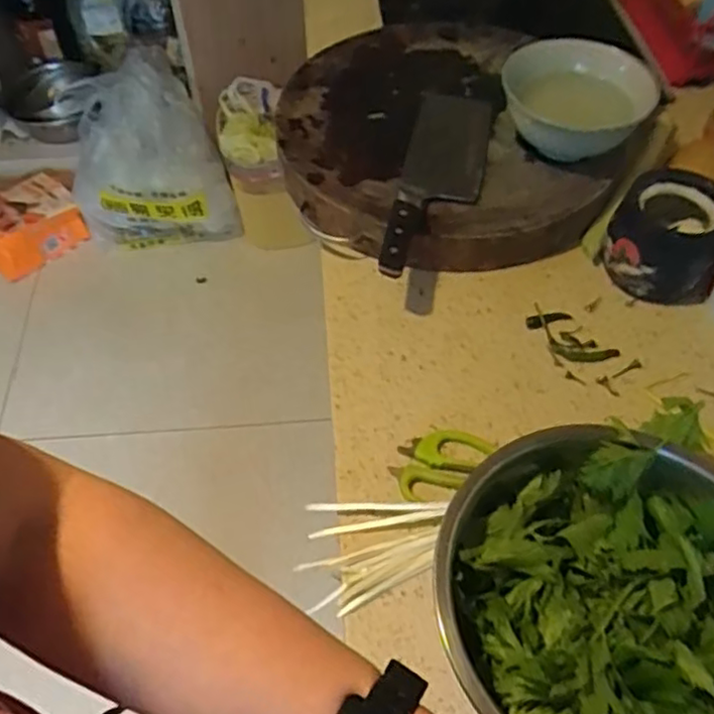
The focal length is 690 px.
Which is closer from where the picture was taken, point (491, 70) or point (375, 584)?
point (375, 584)

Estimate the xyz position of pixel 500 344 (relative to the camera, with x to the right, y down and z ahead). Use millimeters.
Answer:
(138, -12, 661)

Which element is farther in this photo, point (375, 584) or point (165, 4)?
point (165, 4)

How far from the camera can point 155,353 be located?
66.77 inches

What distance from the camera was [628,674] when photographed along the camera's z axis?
1.406ft

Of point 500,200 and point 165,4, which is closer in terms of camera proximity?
point 500,200

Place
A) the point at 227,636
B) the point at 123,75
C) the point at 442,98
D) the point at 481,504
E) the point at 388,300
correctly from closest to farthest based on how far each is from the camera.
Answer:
the point at 227,636, the point at 481,504, the point at 388,300, the point at 442,98, the point at 123,75

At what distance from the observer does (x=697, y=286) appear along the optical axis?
0.672 meters

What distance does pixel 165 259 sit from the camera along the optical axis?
172.8 centimetres

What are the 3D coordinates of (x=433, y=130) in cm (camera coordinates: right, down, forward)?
(8.6, -25.7, 77.8)

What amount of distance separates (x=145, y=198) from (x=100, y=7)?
58.4 cm

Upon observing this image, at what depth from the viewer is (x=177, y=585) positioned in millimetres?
307

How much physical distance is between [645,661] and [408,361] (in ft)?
1.034

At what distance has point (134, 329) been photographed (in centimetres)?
170.4

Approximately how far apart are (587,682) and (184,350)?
4.655 feet

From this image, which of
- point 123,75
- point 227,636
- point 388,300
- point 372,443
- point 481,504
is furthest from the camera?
point 123,75

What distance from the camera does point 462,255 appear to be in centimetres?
69.5

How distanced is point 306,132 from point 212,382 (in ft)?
3.302

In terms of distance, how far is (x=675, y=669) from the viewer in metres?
0.417

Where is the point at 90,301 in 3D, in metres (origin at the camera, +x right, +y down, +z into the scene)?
(-0.664, -0.139, 1.707)

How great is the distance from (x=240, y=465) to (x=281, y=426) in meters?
0.119

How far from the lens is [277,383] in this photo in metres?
1.661

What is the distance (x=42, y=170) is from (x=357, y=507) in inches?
60.87
